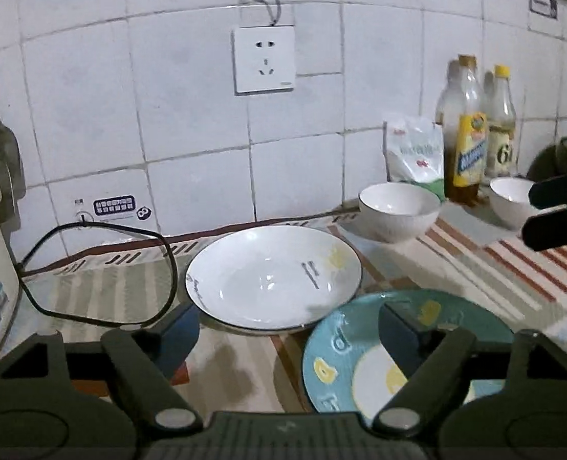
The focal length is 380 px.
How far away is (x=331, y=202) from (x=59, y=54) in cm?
47.9

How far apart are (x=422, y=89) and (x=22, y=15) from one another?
63.1 cm

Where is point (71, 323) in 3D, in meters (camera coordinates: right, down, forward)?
(-0.251, 0.113, 0.395)

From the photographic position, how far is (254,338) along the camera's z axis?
0.38 meters

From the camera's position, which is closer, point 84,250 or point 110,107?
point 110,107

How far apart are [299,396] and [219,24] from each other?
17.89 inches

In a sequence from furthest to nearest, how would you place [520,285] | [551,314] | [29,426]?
[520,285], [551,314], [29,426]

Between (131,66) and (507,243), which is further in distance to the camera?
(507,243)

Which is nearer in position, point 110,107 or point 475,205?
point 110,107

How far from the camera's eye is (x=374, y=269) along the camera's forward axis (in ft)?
1.57

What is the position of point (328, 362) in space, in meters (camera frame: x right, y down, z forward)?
(0.039, 0.117, 0.322)

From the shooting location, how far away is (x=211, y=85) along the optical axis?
19.28 inches

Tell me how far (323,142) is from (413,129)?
16.5 centimetres

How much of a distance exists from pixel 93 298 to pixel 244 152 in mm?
294

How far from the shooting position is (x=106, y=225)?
1.723 feet

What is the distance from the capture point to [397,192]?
1.882ft

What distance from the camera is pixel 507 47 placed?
60.6cm

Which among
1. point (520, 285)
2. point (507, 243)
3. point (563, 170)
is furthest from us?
point (563, 170)

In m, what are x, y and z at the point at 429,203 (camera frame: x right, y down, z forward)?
(0.218, -0.038, 0.541)

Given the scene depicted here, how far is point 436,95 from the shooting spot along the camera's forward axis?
0.61m

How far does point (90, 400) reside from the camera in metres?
0.06

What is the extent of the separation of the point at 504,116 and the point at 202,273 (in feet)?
1.95

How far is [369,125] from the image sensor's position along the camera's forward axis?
59.4 cm
